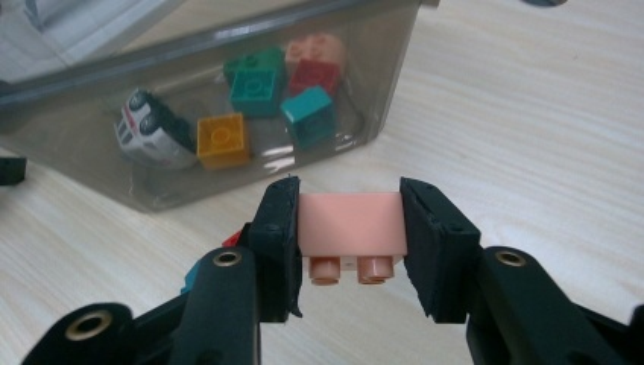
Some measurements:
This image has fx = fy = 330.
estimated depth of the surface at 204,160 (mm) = 195
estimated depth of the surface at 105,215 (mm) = 236
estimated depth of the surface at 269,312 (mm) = 77
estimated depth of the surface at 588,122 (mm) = 240
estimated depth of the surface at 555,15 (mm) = 298
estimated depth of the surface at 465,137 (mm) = 242
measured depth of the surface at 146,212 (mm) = 222
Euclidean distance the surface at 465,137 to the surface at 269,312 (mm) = 213
